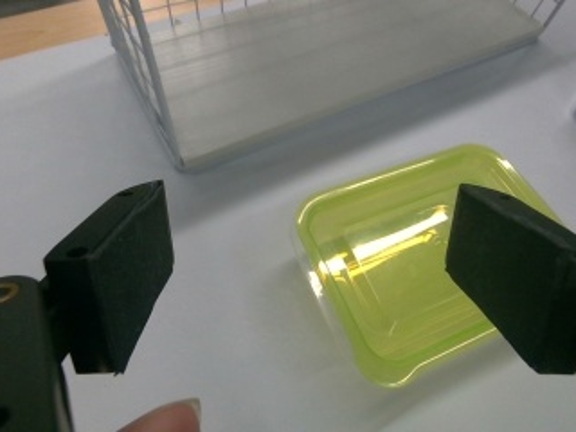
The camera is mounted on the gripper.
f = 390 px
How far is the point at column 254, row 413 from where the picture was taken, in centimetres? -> About 21.5 centimetres.
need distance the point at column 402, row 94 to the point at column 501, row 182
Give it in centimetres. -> Around 13.2 centimetres, point to point.
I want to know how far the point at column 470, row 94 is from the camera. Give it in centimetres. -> Approximately 36.5 centimetres.
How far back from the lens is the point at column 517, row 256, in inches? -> Estimated at 3.4 inches.
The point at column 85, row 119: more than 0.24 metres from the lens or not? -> Yes.
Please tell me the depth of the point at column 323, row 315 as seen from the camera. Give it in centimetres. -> I'd estimate 24.6 centimetres.
